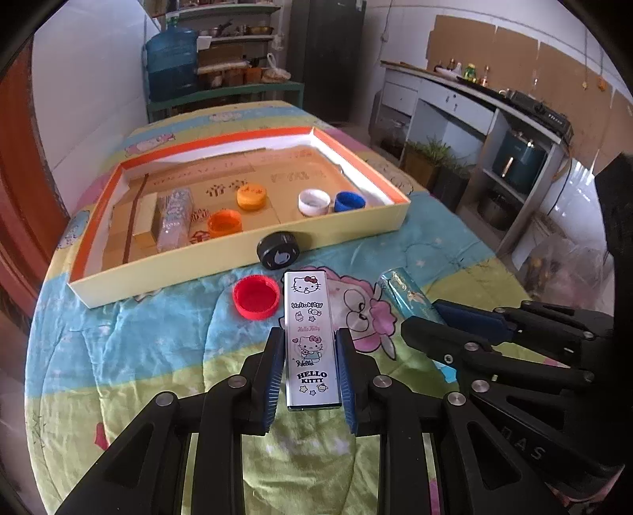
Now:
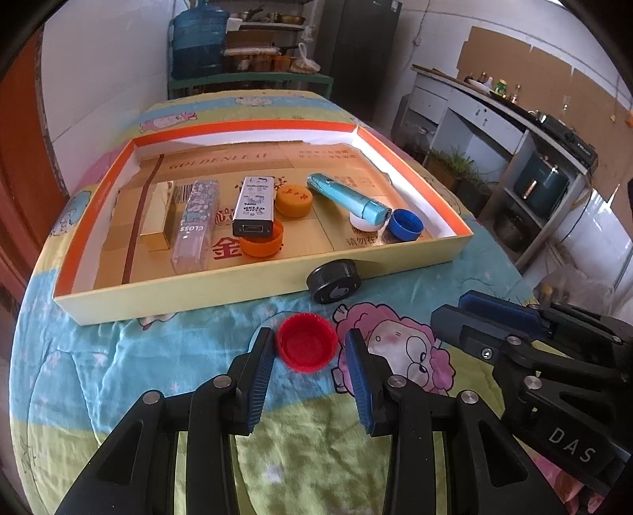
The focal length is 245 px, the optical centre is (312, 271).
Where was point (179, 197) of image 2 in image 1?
[162, 206]
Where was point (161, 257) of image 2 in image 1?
[150, 250]
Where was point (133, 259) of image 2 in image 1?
[129, 255]
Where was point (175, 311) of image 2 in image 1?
[161, 287]
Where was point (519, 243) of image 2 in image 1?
[505, 222]
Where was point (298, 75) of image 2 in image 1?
[270, 85]
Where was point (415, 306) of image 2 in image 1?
[355, 267]
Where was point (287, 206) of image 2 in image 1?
[246, 201]
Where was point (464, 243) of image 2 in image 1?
[404, 211]
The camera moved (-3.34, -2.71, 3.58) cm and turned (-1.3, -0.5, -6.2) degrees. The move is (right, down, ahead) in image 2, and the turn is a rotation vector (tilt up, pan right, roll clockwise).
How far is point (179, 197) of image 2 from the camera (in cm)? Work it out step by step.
Same point in image 1: (162, 206)
Lens distortion: too large to triangulate
Depth by eye ≈ 17.9 cm
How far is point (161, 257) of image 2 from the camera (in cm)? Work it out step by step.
Same point in image 1: (150, 250)
Lens distortion: too large to triangulate
Depth by eye ≈ 14.4 cm
